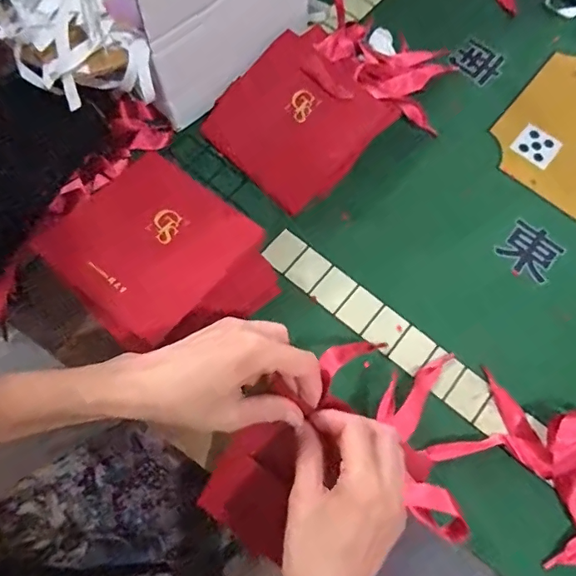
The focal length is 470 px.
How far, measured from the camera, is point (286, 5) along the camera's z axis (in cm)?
47.6

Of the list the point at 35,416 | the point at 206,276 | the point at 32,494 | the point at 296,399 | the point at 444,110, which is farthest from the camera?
the point at 444,110

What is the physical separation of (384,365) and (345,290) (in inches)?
3.15

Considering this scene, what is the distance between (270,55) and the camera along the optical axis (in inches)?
19.59

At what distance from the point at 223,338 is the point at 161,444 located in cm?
25.8

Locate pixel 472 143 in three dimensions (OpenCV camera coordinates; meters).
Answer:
(0.201, -0.157, 0.512)

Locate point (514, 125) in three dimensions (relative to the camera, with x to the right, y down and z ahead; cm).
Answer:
(25.1, -17.9, 51.7)

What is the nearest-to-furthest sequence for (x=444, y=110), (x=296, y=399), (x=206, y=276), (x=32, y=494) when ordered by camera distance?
(x=296, y=399) → (x=206, y=276) → (x=32, y=494) → (x=444, y=110)

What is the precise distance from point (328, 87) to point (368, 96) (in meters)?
0.041

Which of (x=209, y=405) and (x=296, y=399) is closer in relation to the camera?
(x=209, y=405)

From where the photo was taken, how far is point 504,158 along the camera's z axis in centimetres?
50.7

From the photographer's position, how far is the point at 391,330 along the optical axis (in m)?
0.436

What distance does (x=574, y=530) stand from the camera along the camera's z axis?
14.53 inches

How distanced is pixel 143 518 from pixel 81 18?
46.7 centimetres

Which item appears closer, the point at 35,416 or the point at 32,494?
the point at 35,416

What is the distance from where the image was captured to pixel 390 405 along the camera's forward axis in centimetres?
37.8

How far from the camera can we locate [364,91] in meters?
0.476

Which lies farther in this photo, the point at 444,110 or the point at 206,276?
the point at 444,110

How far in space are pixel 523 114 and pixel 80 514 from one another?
0.629 meters

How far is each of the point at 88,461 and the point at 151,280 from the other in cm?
20.9

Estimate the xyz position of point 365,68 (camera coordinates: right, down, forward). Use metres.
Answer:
(0.080, -0.222, 0.482)

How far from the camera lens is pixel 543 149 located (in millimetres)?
508

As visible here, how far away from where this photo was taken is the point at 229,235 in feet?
1.381
